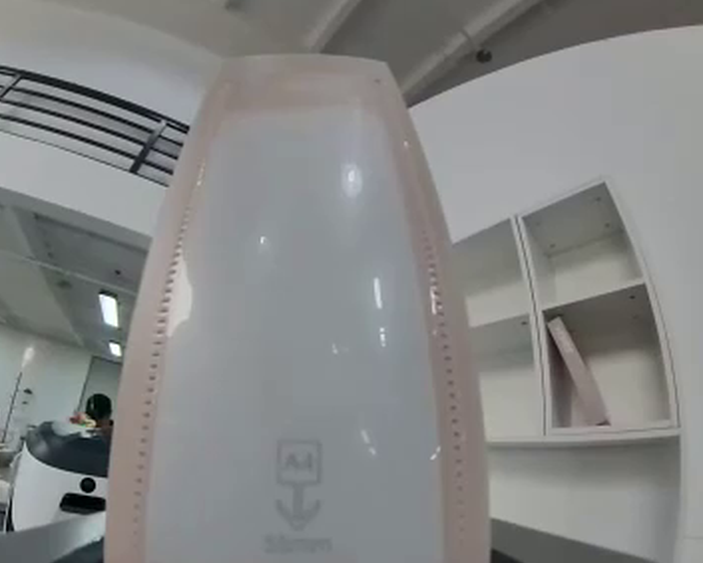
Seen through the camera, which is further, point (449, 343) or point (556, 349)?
point (556, 349)

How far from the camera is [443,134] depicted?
173.0 cm

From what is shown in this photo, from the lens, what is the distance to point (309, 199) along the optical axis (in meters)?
0.090

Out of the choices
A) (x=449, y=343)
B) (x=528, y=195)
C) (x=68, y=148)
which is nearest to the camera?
(x=449, y=343)

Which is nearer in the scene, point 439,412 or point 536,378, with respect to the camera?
point 439,412

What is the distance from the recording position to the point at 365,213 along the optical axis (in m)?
0.091

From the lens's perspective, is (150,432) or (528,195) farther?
(528,195)

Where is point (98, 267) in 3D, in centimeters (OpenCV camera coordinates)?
(-243.5, -27.2, 238.5)

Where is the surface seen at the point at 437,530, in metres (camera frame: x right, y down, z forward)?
(0.022, 0.055, 0.054)

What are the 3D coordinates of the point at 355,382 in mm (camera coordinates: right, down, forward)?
(1, 23, 68)

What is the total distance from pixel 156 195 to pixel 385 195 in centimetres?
239.2

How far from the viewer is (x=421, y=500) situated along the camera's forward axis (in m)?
0.057

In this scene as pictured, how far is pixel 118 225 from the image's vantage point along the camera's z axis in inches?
67.31

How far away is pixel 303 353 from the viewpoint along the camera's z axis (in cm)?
6.9

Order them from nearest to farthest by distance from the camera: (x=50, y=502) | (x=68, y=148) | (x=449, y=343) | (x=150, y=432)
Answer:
(x=150, y=432) < (x=449, y=343) < (x=50, y=502) < (x=68, y=148)

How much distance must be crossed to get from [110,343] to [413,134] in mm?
5102

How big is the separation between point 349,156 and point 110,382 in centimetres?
544.7

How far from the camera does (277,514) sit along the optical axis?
4.9cm

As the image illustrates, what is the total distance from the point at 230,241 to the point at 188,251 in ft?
0.038

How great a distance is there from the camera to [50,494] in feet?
1.702

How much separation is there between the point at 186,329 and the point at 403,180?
79 mm

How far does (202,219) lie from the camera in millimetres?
81

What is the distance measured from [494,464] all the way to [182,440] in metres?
1.032
